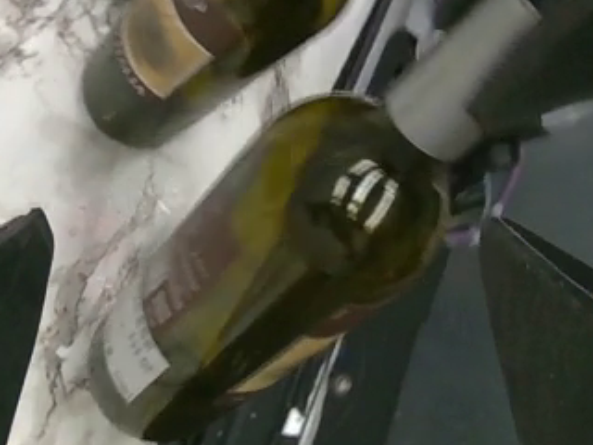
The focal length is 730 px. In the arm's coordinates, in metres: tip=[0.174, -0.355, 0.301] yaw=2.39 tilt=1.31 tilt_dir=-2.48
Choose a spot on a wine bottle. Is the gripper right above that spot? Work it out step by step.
Wine bottle: at (321, 221)
Where the gripper would land: (7, 358)
Error right in the image ≈ 0.047 m
Error up in the image ≈ 0.022 m
Image right, in the arm's axes = (cos(yaw), sin(yaw)) = (cos(2.39), sin(2.39)) = (-0.731, 0.683)
Image up, in the arm's axes = (-sin(yaw), cos(yaw)) = (-0.683, -0.731)
Move = error right · image right + error up · image up = 0.047 · (-0.731, 0.683) + 0.022 · (-0.683, -0.731) = (-0.049, 0.016) m
Goal = tip + move = (0.174, -0.355) + (-0.049, 0.016) = (0.125, -0.339) m
Distance to move = √((-0.049)² + 0.016²) = 0.052 m
Lined up (within 0.02 m)? 0.052 ≥ 0.02, so no
